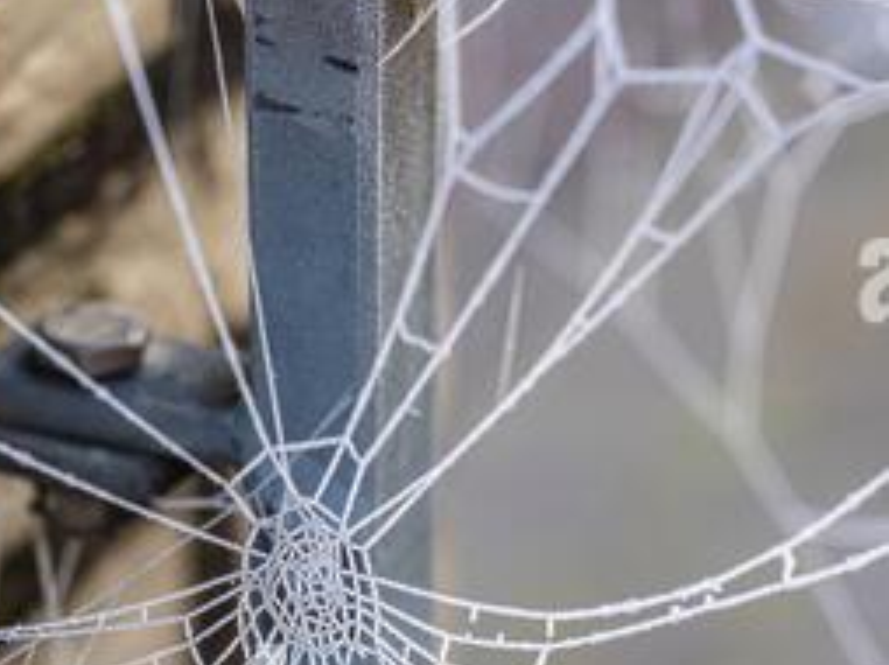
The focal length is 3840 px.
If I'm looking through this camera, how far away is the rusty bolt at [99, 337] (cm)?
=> 66.0
